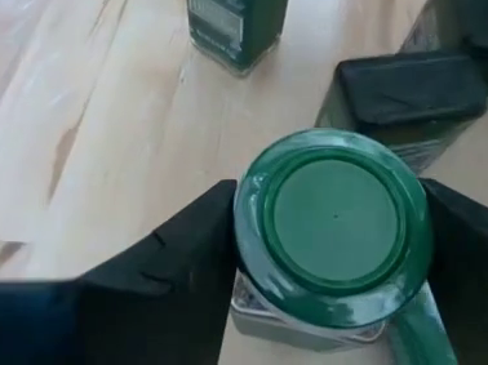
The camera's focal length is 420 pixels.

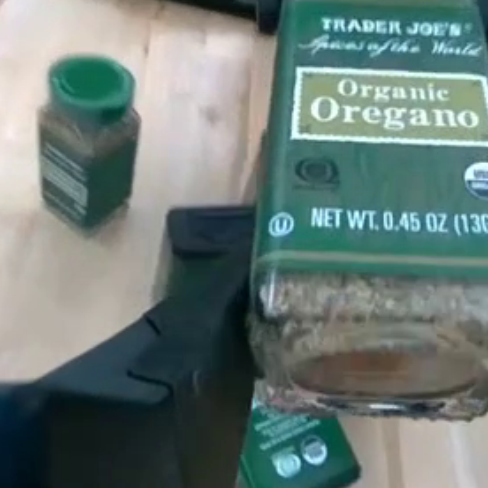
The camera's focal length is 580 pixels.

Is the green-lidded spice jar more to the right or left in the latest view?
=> left
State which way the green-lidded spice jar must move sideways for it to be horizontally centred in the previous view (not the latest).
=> left
